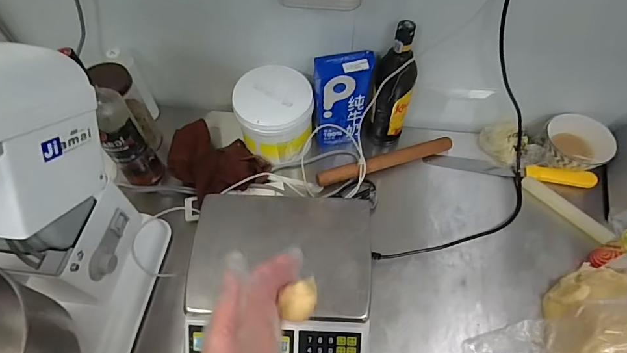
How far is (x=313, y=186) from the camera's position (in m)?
0.801

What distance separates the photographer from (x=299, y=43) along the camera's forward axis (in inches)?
30.25

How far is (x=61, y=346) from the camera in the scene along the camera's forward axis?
501 millimetres

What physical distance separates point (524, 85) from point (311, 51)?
1.749ft

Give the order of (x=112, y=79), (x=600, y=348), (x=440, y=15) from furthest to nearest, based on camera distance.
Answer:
1. (x=112, y=79)
2. (x=440, y=15)
3. (x=600, y=348)

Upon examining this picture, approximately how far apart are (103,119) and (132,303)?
31.4 cm

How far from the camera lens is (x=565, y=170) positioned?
31.04 inches

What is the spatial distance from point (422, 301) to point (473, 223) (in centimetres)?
19.2

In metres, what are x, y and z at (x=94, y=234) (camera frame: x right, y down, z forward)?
(-0.330, 0.087, 0.580)

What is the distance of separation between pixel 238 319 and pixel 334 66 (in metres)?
0.499

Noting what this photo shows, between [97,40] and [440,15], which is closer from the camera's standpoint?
[440,15]

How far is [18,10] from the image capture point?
2.508ft

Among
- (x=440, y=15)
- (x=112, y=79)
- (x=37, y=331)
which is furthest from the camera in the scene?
(x=112, y=79)

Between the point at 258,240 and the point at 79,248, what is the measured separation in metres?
0.257

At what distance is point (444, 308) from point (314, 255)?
25.5 centimetres

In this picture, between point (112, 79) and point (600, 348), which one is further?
point (112, 79)

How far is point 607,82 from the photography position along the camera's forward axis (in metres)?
0.802

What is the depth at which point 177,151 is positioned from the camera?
0.773 metres

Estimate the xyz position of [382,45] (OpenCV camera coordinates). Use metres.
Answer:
(0.130, -0.248, 0.724)

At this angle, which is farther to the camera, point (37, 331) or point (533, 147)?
point (533, 147)

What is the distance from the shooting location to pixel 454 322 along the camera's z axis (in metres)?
0.647

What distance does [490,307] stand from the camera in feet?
2.152

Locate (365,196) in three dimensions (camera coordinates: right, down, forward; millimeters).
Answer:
(104, 39, 769)
